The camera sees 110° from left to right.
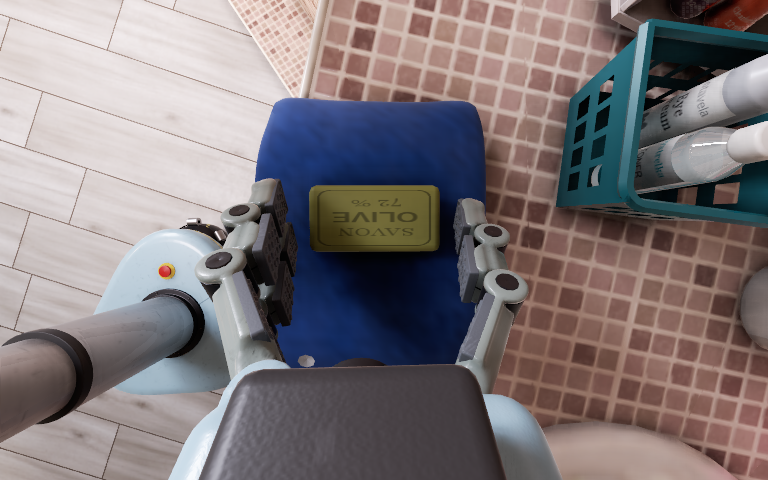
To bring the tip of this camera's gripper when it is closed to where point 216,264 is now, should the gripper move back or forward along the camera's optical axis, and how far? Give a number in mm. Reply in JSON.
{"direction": "back", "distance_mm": 61}

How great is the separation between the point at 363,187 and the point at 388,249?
0.038 m

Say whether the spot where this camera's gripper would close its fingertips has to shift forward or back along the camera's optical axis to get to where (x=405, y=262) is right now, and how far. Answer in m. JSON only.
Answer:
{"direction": "forward", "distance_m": 0.038}

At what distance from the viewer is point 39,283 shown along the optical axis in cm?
102.6

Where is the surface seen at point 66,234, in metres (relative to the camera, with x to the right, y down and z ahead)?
(-1.193, -0.021, 1.026)

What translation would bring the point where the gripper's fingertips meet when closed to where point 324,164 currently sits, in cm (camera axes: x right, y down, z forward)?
(-3.4, -3.9, 3.6)

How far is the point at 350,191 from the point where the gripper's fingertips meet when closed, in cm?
2.2

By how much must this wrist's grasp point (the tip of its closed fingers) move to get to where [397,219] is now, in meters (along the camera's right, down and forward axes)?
(0.013, -0.001, 0.008)

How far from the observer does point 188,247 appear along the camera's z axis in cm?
77.8

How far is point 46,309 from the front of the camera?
1.028 m

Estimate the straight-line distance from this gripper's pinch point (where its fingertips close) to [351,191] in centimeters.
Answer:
2.2

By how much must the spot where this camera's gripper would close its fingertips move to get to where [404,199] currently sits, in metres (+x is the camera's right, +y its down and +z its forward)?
(0.017, -0.012, 0.008)

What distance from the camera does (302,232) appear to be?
0.182 meters

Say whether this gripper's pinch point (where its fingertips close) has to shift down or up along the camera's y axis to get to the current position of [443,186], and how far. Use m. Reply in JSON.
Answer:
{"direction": "up", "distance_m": 0.025}

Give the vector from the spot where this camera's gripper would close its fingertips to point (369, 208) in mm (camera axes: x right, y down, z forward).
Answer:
(-2, -7, 8)

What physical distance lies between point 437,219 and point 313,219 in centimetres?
7.0

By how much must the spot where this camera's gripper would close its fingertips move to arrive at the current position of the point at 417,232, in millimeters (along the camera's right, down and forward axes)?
(25, 7, 8)

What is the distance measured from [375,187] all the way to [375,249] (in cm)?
3.5

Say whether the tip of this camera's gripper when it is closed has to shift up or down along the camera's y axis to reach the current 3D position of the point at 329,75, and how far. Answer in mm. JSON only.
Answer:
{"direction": "up", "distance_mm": 128}

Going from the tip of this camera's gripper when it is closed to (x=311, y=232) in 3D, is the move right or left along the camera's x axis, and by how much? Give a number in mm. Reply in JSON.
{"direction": "left", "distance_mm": 35}
